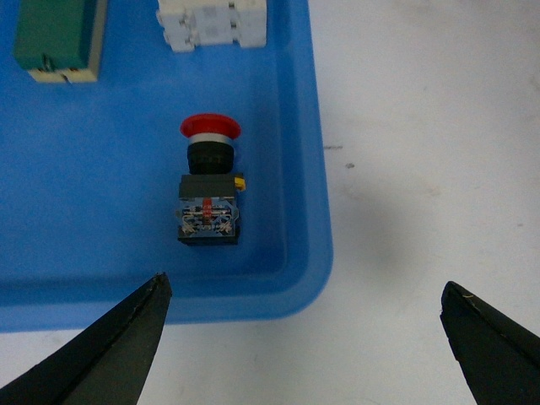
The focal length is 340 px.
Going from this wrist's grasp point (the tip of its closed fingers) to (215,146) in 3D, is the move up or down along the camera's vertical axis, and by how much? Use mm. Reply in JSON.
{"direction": "up", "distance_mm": 58}

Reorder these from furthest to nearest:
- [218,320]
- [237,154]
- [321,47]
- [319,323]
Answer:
[321,47] > [237,154] > [319,323] > [218,320]

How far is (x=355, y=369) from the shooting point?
20.3 centimetres

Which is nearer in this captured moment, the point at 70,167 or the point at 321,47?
the point at 70,167

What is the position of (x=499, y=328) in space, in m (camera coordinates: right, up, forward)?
(0.054, -0.028, 0.078)

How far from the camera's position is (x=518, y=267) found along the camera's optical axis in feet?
0.735

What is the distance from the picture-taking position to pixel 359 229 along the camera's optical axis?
0.227m

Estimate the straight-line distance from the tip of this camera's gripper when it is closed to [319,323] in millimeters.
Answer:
121

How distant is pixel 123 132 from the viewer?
241 millimetres

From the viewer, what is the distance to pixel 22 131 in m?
0.239

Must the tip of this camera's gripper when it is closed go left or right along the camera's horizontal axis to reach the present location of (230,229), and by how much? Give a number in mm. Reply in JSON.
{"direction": "left", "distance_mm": 31}

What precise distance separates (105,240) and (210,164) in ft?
0.285

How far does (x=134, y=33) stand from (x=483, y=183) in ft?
0.950

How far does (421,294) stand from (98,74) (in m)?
0.278

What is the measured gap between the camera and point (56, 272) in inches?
8.33

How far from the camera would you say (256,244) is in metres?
0.219

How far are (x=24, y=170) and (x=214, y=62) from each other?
0.157m

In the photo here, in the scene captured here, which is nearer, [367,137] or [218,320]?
[218,320]

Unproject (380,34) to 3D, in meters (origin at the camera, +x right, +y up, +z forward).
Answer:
(0.092, 0.144, 0.278)

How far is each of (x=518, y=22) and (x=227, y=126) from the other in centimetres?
27.5

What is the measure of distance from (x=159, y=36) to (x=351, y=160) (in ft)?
0.592

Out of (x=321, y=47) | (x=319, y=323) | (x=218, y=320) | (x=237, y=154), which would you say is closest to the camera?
(x=218, y=320)

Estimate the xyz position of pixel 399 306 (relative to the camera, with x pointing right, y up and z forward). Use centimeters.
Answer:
(8.3, -6.3, 21.4)

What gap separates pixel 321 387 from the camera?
0.199 m

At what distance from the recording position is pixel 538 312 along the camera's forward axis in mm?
216

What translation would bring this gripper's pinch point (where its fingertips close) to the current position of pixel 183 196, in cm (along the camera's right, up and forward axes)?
(-5.9, 2.8, 9.3)

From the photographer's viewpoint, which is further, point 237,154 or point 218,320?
point 237,154
